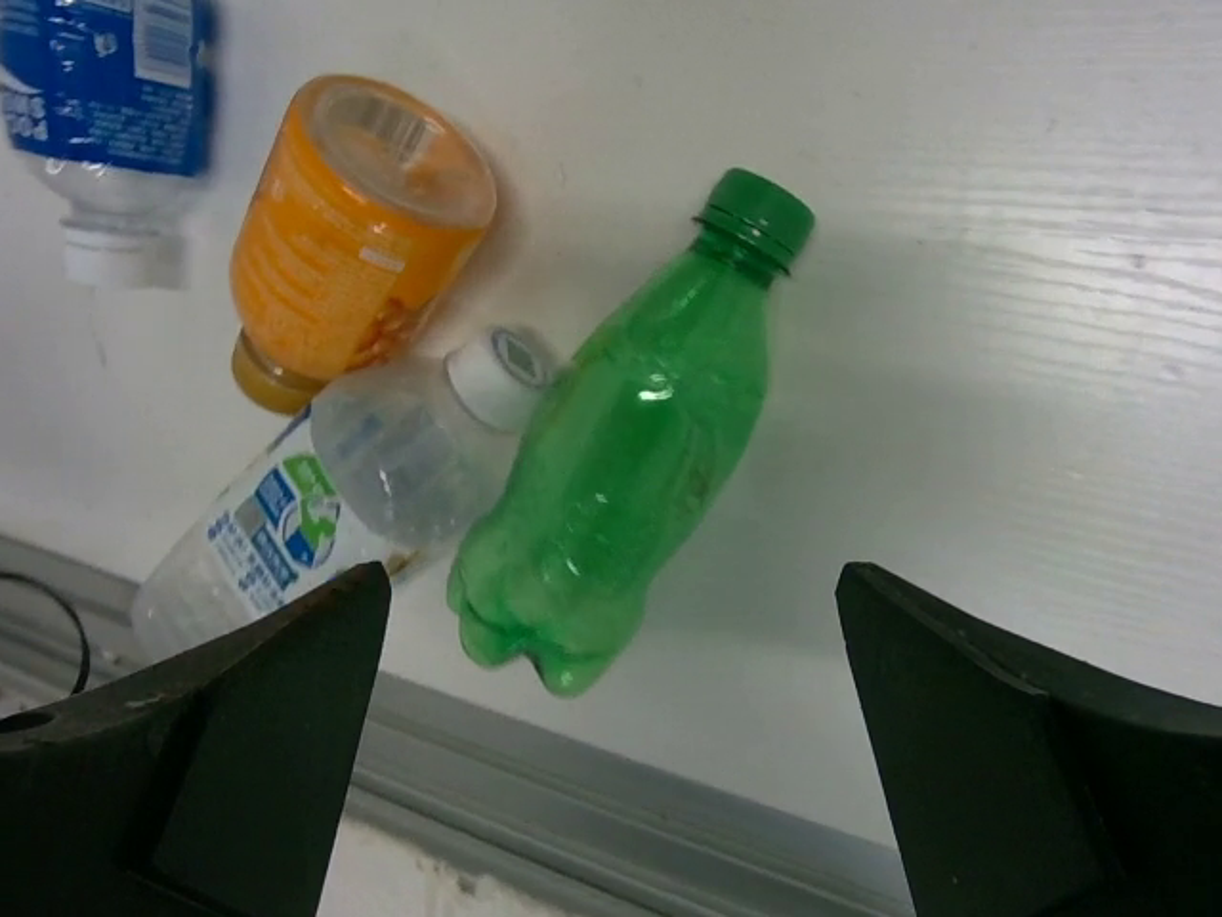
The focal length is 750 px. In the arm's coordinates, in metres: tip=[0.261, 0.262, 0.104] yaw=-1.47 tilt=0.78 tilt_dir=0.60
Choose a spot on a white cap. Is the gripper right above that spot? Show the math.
White cap: pixel (503, 367)
Spot straight below the gripper: (753, 482)
Error right in the picture ≈ -0.065 m
Error up in the picture ≈ 0.038 m
Picture right, in the arm's axes = (cos(yaw), sin(yaw)) = (cos(-1.47), sin(-1.47)) = (0.101, -0.995)
Picture up, in the arm's axes = (-sin(yaw), cos(yaw)) = (0.995, 0.101)
Move = error right × picture right + error up × picture up = -0.065 × (0.101, -0.995) + 0.038 × (0.995, 0.101) = (0.031, 0.069) m
Goal = tip + move = (0.261, 0.262) + (0.031, 0.069) = (0.292, 0.331) m
Length of the move = √(0.031² + 0.069²) = 0.076 m
Lined up (within 0.02 m)? 0.076 ≥ 0.02, so no
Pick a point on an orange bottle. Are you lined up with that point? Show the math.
Orange bottle: pixel (375, 195)
Spot straight below the gripper: (753, 482)
Error right in the picture ≈ -0.086 m
Error up in the picture ≈ 0.084 m
Picture right, in the arm's axes = (cos(yaw), sin(yaw)) = (cos(-1.47), sin(-1.47)) = (0.101, -0.995)
Picture up, in the arm's axes = (-sin(yaw), cos(yaw)) = (0.995, 0.101)
Move = error right × picture right + error up × picture up = -0.086 × (0.101, -0.995) + 0.084 × (0.995, 0.101) = (0.075, 0.094) m
Goal = tip + move = (0.261, 0.262) + (0.075, 0.094) = (0.336, 0.356) m
Length of the move = √(0.075² + 0.094²) = 0.120 m
Lined up (within 0.02 m)? 0.120 ≥ 0.02, so no
